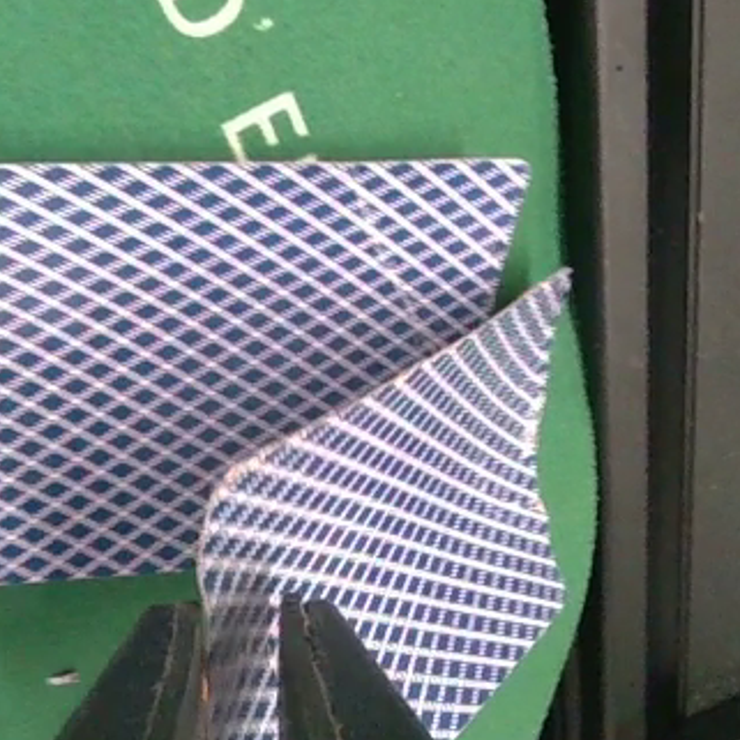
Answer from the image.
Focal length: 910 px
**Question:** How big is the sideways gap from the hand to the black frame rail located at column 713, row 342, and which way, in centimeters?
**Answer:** right: 8

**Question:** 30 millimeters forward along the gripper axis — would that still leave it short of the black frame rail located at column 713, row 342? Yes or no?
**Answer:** Yes

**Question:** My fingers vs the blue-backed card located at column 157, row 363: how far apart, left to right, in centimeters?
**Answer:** left: 1

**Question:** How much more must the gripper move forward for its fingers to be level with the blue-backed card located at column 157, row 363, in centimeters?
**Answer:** 4

